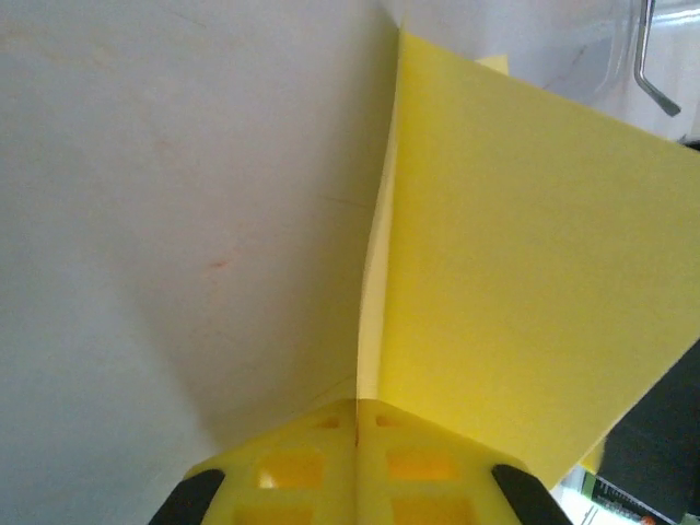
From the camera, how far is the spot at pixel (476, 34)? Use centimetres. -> 12.8
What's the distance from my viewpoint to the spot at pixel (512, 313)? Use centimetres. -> 9.4
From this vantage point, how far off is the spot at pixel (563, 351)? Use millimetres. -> 91
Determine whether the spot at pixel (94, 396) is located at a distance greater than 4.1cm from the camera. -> Yes.
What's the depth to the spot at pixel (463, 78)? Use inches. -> 3.7
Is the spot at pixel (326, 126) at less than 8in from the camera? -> Yes.
